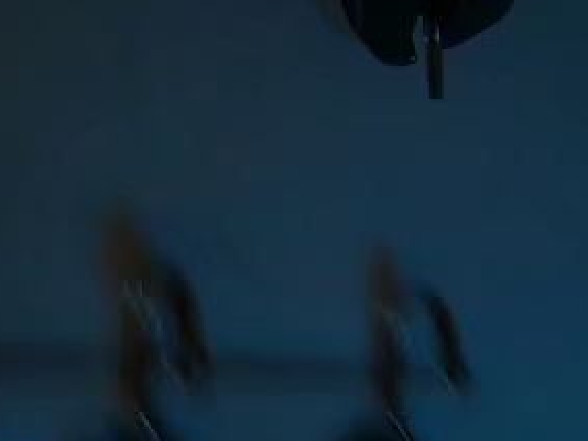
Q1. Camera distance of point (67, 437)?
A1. It's roughly 106mm from the lens.

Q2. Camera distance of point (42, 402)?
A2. It's roughly 105mm from the lens.

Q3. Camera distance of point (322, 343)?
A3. It's roughly 120mm from the lens.

